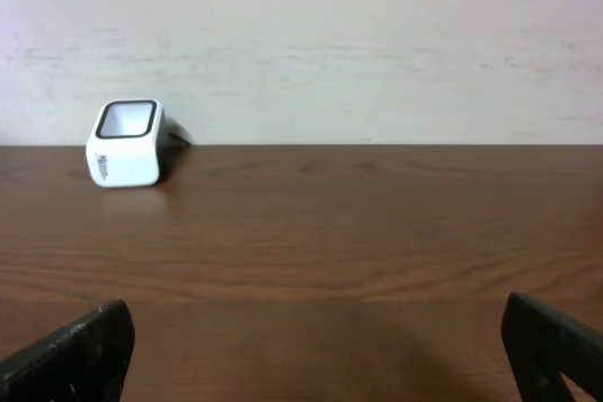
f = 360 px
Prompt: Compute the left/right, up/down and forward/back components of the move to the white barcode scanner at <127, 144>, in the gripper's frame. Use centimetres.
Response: left: 23.7, down: 5.6, forward: 37.4

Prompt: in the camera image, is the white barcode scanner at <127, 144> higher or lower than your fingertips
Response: higher

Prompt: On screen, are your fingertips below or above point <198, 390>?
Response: above

